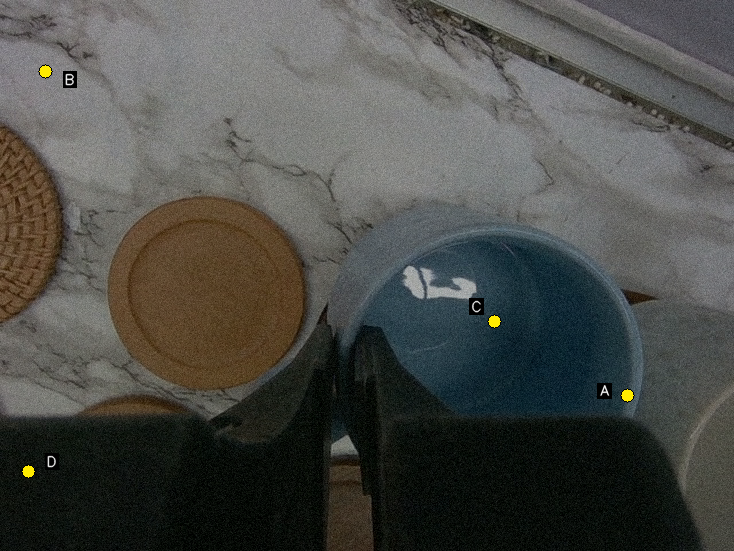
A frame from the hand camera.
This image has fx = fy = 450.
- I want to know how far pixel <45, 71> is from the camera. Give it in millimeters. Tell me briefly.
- The camera is 196 mm from pixel <45, 71>.
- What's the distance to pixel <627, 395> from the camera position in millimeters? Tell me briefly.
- Approximately 147 mm.
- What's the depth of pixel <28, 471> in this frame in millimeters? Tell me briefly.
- It's 32 mm away.
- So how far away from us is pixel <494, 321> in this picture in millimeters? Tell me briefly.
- Depth: 199 mm.
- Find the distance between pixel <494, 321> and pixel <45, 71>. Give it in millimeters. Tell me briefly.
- roughly 226 mm
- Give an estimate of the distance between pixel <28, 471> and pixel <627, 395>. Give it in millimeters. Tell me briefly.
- My estimate is 161 mm.
